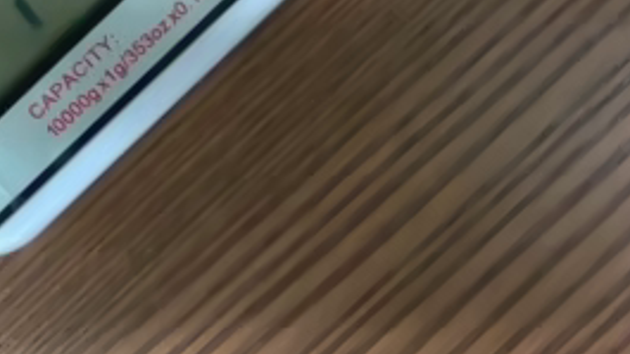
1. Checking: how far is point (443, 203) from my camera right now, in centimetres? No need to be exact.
18 cm
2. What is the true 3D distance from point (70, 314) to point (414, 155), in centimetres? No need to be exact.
8 cm
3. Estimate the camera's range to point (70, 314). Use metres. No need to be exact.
0.16 m
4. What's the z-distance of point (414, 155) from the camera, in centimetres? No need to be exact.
17 cm
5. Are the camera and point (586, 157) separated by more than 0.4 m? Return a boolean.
False
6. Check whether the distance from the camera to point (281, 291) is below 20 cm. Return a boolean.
True
